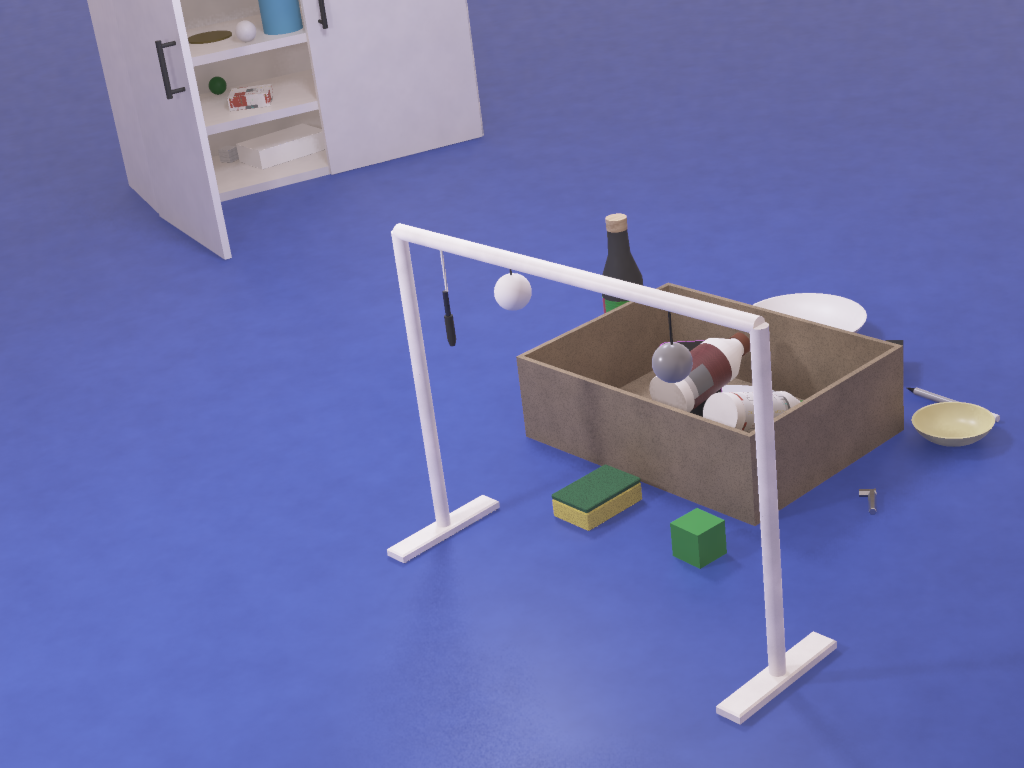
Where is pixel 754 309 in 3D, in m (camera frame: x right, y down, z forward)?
(0.331, -0.102, 2.184)

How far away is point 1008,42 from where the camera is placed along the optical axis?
3700 mm

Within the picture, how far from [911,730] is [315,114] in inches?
95.46

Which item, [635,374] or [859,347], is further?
[635,374]

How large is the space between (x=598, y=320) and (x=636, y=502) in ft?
1.09

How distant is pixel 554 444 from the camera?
213.8 cm

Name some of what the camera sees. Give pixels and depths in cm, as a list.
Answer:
- sponge (597, 497): 194.3 cm
- hex key (871, 499): 190.9 cm

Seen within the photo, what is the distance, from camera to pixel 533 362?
82.91 inches

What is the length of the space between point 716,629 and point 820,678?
139 millimetres

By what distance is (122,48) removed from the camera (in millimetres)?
3122

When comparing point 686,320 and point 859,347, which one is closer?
point 859,347

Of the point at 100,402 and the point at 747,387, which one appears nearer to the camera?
the point at 747,387

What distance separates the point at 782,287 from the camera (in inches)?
100.23

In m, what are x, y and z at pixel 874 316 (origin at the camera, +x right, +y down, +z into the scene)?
(0.544, -0.101, 2.405)

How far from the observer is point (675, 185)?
3055 mm

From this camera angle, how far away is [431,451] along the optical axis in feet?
6.28

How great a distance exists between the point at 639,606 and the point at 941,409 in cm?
55.2

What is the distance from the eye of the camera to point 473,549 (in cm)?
192.7
